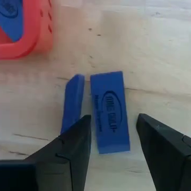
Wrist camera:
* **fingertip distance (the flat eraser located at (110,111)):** 1.2 cm.
